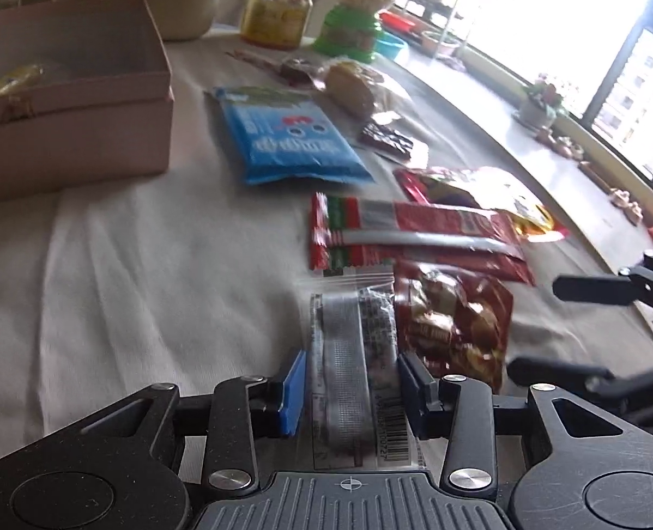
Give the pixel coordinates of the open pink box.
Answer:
(48,82)

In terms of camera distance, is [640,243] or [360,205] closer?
[360,205]

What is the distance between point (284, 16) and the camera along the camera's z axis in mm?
415

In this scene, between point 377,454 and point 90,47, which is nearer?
point 377,454

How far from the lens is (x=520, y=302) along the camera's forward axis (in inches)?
9.36

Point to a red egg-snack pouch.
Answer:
[452,322]

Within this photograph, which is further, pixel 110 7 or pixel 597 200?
pixel 597 200

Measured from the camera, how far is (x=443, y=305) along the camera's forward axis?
0.186 metres

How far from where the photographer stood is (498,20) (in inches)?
101.07

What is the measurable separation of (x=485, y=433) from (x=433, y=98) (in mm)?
468

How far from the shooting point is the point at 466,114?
1.435ft

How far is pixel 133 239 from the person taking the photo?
0.189m

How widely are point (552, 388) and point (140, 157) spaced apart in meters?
0.230

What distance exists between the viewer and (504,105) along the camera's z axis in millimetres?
2551

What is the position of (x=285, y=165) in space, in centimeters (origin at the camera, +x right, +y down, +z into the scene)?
(-2.6, -6.2, 24.8)

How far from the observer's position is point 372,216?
23.5 cm

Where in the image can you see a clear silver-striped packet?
(348, 366)

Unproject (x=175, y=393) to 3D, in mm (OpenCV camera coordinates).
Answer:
(-36, 30, 89)

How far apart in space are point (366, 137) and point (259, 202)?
133mm

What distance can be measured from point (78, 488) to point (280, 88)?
0.368 metres
